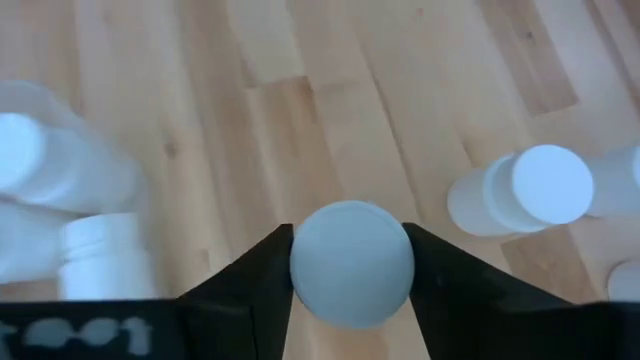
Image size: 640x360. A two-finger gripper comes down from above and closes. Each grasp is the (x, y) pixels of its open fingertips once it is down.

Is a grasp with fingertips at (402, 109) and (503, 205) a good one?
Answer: No

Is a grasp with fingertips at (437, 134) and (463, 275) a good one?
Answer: No

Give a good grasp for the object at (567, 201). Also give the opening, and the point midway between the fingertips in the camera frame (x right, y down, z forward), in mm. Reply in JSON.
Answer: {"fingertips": [[491, 143], [532, 251]], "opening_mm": 59, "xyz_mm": [99, 7, 169]}

